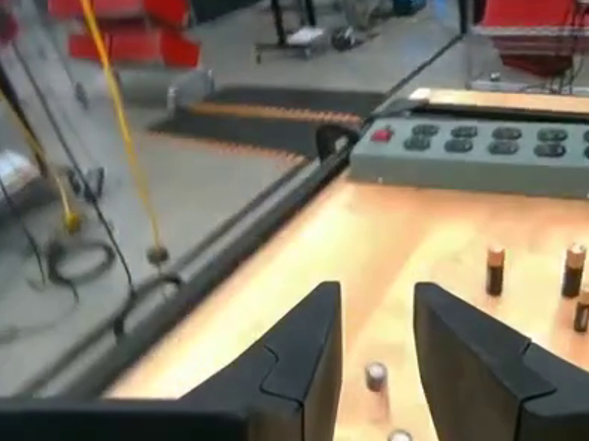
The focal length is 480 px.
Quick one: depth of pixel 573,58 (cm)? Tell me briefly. The z-distance from the camera to pixel 573,58 is 242.6 centimeters.
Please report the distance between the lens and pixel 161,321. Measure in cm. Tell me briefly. The distance between the lens and pixel 161,321 is 46.1 centimeters.
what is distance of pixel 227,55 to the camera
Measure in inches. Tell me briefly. Pixel 227,55 sits 204.9 inches from the camera.
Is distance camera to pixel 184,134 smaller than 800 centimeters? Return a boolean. true
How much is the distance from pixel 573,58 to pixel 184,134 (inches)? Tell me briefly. The actual distance between pixel 573,58 and pixel 184,134 is close to 97.5 inches.
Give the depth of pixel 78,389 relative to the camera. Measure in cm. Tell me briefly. Pixel 78,389 is at a depth of 40.6 centimeters.
